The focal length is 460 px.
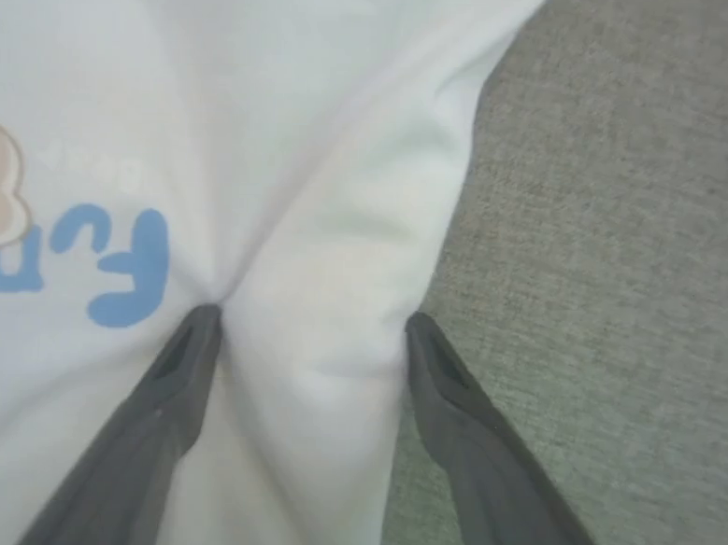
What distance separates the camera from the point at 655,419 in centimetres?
9.8

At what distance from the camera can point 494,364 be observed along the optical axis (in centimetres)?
9.8

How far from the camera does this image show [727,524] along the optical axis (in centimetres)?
9.7

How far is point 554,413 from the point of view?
0.097 metres

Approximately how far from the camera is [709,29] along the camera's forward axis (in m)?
0.104

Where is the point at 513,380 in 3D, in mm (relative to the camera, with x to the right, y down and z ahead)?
(30, 22, 98)

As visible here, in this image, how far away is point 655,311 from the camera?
10.1 centimetres

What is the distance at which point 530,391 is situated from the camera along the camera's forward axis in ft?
0.321

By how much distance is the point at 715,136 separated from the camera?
0.104 metres

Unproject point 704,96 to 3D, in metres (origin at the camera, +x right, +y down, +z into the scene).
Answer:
(0.069, -0.036, 0.104)

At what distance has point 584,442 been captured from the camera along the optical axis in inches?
3.83

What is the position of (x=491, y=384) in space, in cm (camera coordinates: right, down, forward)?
(2.5, 2.3, 9.8)
